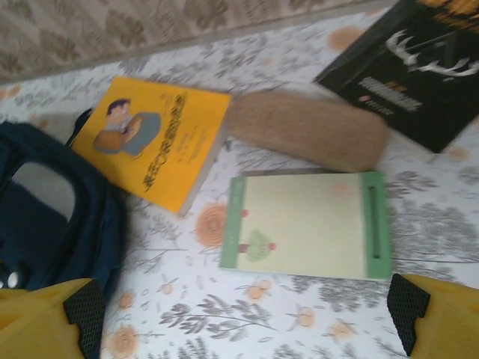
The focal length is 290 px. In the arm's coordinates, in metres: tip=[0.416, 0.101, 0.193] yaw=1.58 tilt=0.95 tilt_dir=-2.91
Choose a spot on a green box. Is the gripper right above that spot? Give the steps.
Green box: at (310, 224)
Going straight down, the gripper lands at: (308, 314)
Offset right in the image ≈ 0.012 m
Offset up in the image ≈ 0.070 m
Image right, in the arm's axes = (cos(yaw), sin(yaw)) = (cos(1.58), sin(1.58)) = (-0.009, 1.000)
Image up, in the arm's axes = (-sin(yaw), cos(yaw)) = (-1.000, -0.009)
Move = offset right · image right + offset up · image up = 0.012 · (-0.009, 1.000) + 0.070 · (-1.000, -0.009) = (-0.070, 0.011) m
New position = tip + move = (0.416, 0.101) + (-0.070, 0.011) = (0.346, 0.112) m
Length of the move = √((-0.070)² + 0.011²) = 0.071 m
Lined up (within 0.02 m)? 0.071 ≥ 0.02, so no
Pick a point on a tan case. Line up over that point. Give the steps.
Tan case: at (307, 127)
Going straight down, the gripper lands at: (308, 314)
Offset right in the image ≈ 0.022 m
Offset up in the image ≈ 0.156 m
Image right, in the arm's axes = (cos(yaw), sin(yaw)) = (cos(1.58), sin(1.58)) = (-0.009, 1.000)
Image up, in the arm's axes = (-sin(yaw), cos(yaw)) = (-1.000, -0.009)
Move = offset right · image right + offset up · image up = 0.022 · (-0.009, 1.000) + 0.156 · (-1.000, -0.009) = (-0.156, 0.021) m
New position = tip + move = (0.416, 0.101) + (-0.156, 0.021) = (0.260, 0.122) m
Length of the move = √((-0.156)² + 0.021²) = 0.157 m
Lined up before the move (within 0.02 m)? 0.157 ≥ 0.02, so no
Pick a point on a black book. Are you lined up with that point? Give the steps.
Black book: at (408, 75)
Going straight down, the gripper lands at: (308, 314)
Offset right in the image ≈ 0.127 m
Offset up in the image ≈ 0.214 m
Image right, in the arm's axes = (cos(yaw), sin(yaw)) = (cos(1.58), sin(1.58)) = (-0.009, 1.000)
Image up, in the arm's axes = (-sin(yaw), cos(yaw)) = (-1.000, -0.009)
Move = offset right · image right + offset up · image up = 0.127 · (-0.009, 1.000) + 0.214 · (-1.000, -0.009) = (-0.215, 0.125) m
New position = tip + move = (0.416, 0.101) + (-0.215, 0.125) = (0.201, 0.226) m
Length of the move = √((-0.215)² + 0.125²) = 0.249 m
Lined up (within 0.02 m)? 0.249 ≥ 0.02, so no
